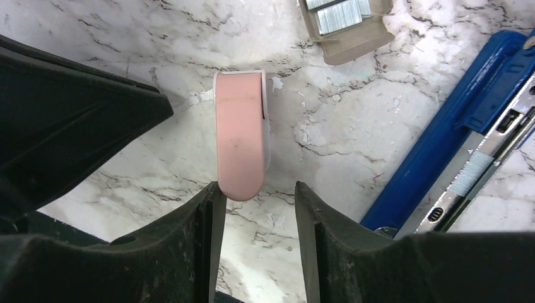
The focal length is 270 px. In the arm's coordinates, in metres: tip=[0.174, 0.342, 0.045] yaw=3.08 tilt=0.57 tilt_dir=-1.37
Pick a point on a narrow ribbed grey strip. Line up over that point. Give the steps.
Narrow ribbed grey strip: pixel (480, 161)
Going straight down, the gripper lands at: (259, 187)
Error right in the picture ≈ 0.107 m
Error up in the picture ≈ 0.019 m
Picture right, in the arm's axes = (cos(yaw), sin(yaw)) = (cos(3.08), sin(3.08)) = (-0.998, 0.062)
Picture up, in the arm's axes = (-sin(yaw), cos(yaw)) = (-0.062, -0.998)
Move = error right × picture right + error up × picture up = 0.107 × (-0.998, 0.062) + 0.019 × (-0.062, -0.998) = (-0.108, -0.012) m
New position = tip + move = (0.174, 0.342) + (-0.108, -0.012) = (0.066, 0.330) m
Distance to move = √((-0.108)² + (-0.012)²) = 0.109 m
Lined up already (within 0.02 m)? 0.109 ≥ 0.02, so no
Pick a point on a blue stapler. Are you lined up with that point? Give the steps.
Blue stapler: pixel (480, 127)
Going straight down, the gripper lands at: (259, 187)
Error right in the picture ≈ 0.104 m
Error up in the picture ≈ 0.035 m
Picture right, in the arm's axes = (cos(yaw), sin(yaw)) = (cos(3.08), sin(3.08)) = (-0.998, 0.062)
Picture up, in the arm's axes = (-sin(yaw), cos(yaw)) = (-0.062, -0.998)
Move = error right × picture right + error up × picture up = 0.104 × (-0.998, 0.062) + 0.035 × (-0.062, -0.998) = (-0.106, -0.028) m
New position = tip + move = (0.174, 0.342) + (-0.106, -0.028) = (0.068, 0.314) m
Distance to move = √((-0.106)² + (-0.028)²) = 0.110 m
Lined up (within 0.02 m)? 0.110 ≥ 0.02, so no
